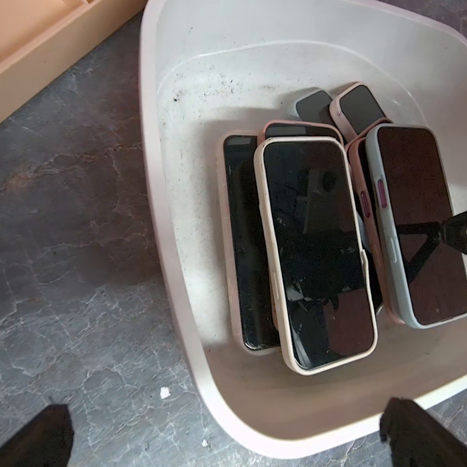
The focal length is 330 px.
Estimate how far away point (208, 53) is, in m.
0.267
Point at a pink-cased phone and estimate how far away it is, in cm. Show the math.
Position in the image: (359, 186)
Edge pixels: (354, 139), (391, 319)
Apparent size = √((391 − 354)² + (319 − 139)²) = 184 px
Real size ≈ 14.1 cm
Depth = focal length × real size ÷ apparent size = 330 × 14.1 ÷ 184 = 25.3 cm
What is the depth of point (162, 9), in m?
0.195
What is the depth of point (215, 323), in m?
0.243
